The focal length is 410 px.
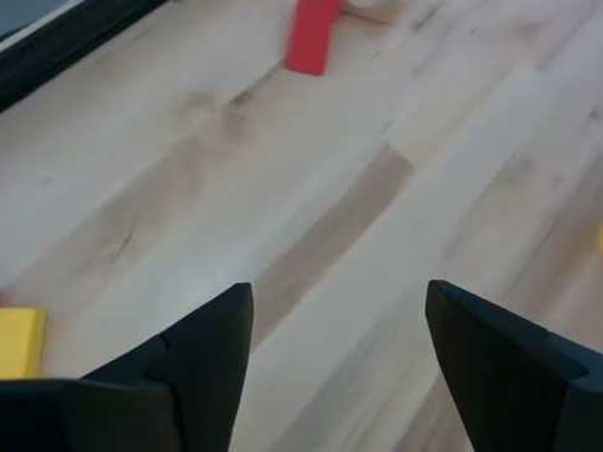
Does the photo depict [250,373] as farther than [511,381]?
Yes

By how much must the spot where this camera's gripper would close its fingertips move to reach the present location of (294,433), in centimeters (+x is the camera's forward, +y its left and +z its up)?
(12.0, 1.4, -9.8)

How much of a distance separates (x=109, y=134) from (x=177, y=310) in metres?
0.127

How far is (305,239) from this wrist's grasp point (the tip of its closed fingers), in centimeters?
15.7

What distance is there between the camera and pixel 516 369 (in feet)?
0.223

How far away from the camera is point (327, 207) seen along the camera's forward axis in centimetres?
27.5

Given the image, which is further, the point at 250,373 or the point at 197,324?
the point at 250,373

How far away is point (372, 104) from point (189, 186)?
14.7 cm

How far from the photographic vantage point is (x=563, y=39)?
13.77 inches

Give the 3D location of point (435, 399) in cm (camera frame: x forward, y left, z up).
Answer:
(24.5, -8.1, -10.6)

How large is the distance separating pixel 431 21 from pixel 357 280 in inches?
9.04

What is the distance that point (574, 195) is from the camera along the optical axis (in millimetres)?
303

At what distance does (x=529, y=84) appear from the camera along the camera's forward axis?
0.330m

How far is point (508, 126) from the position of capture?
12.38 inches

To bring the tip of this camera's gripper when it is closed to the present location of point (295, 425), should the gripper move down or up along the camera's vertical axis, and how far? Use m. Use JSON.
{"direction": "down", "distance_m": 0.094}

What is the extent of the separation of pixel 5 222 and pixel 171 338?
0.234 metres

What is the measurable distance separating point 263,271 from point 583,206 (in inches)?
9.53

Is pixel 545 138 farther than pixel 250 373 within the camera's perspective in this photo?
Yes

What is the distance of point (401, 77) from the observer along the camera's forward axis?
0.316 m

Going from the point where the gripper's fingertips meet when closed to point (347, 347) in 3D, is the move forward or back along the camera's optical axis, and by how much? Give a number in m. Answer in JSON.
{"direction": "forward", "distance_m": 0.139}

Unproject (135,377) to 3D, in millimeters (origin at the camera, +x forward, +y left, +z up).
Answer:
(59, 24, -22)

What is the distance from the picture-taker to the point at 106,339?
233mm

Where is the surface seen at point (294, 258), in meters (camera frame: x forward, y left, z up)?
(0.261, 0.005, -0.021)

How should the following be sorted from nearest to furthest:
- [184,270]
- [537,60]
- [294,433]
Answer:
[294,433]
[184,270]
[537,60]

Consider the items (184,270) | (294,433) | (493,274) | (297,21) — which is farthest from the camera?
(297,21)

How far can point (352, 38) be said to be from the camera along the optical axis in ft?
1.054
